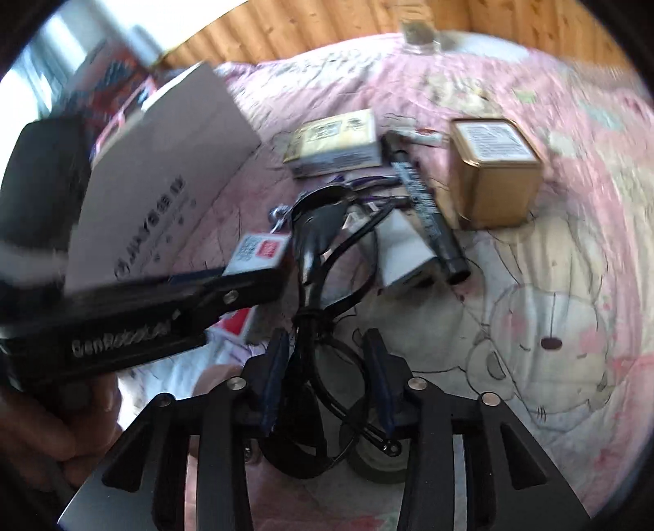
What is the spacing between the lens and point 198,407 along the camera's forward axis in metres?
0.07

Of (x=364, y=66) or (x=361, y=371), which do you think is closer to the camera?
(x=361, y=371)

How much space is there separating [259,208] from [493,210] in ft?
0.57

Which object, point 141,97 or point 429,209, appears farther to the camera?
point 141,97

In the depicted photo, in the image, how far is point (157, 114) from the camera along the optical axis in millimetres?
148

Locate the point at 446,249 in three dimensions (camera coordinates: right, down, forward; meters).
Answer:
(0.060, -0.010, 0.113)

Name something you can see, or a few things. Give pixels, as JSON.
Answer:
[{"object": "black cable", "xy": [319, 262]}]

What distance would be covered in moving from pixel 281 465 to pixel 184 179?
0.23 metres

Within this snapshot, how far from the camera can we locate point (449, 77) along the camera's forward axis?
0.715 ft

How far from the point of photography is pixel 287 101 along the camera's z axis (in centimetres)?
30.1

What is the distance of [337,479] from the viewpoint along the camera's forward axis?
0.09m

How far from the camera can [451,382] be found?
0.10 m

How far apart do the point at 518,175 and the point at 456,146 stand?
0.04m

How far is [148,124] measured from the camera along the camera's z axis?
0.14m

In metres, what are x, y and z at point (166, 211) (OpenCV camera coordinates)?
(-0.143, -0.054, 0.193)

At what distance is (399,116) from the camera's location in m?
0.20

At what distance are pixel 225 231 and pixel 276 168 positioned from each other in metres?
0.08
